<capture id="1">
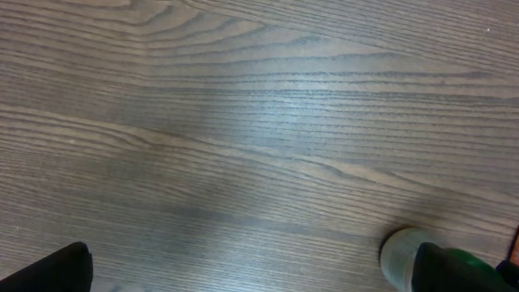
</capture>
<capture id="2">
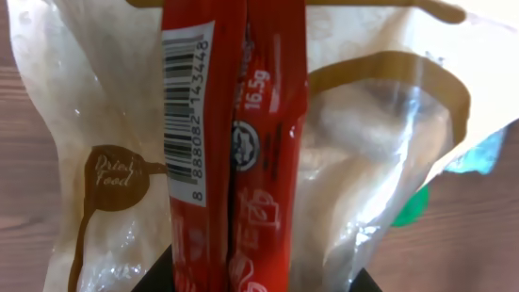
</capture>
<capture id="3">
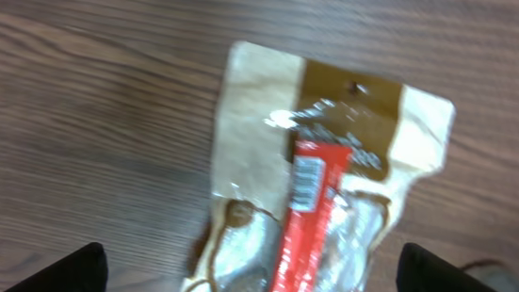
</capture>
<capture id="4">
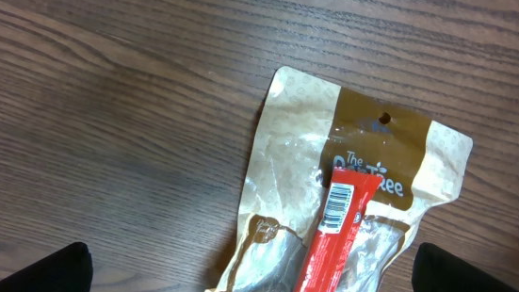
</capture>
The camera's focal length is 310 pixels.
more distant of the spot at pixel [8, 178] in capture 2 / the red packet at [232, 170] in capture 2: The spot at pixel [8, 178] in capture 2.
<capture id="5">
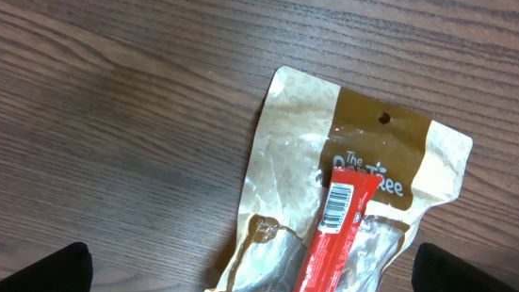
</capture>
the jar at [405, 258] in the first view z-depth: 89mm.
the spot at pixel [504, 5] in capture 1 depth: 327mm.
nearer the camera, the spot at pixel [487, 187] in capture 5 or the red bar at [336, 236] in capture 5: The red bar at [336, 236] in capture 5.
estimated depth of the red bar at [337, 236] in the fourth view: 198mm.
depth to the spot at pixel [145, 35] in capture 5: 182mm.
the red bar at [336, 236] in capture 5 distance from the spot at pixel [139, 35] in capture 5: 175mm.
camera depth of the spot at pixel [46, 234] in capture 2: 336mm.
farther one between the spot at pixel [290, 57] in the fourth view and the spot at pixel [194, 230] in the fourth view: The spot at pixel [194, 230] in the fourth view.
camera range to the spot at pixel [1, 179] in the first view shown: 286mm.
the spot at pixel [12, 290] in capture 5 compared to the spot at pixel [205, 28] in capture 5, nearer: The spot at pixel [12, 290] in capture 5.
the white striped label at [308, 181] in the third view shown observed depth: 179mm.
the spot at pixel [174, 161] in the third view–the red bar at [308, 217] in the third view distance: 96mm.
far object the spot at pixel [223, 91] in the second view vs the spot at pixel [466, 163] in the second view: The spot at pixel [466, 163] in the second view.
